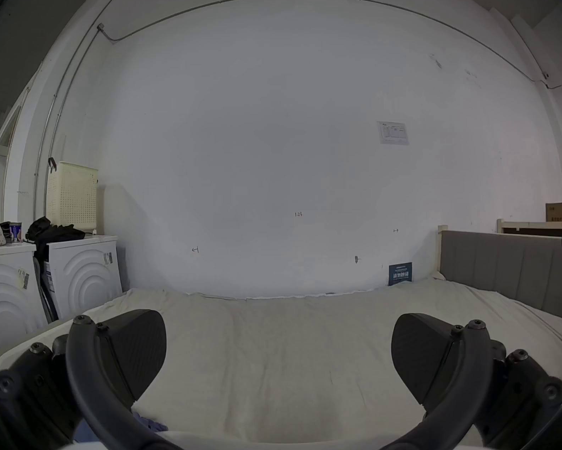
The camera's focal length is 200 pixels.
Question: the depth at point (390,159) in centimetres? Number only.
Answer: 112.4

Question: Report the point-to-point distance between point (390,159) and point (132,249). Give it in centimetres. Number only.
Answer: 188.3

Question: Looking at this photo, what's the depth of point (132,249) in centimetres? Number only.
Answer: 121.4

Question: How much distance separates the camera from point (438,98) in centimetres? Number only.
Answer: 107.7

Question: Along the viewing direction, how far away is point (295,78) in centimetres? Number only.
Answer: 112.0

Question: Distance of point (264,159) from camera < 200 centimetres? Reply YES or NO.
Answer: YES

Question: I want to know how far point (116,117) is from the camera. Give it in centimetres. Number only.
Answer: 118.1

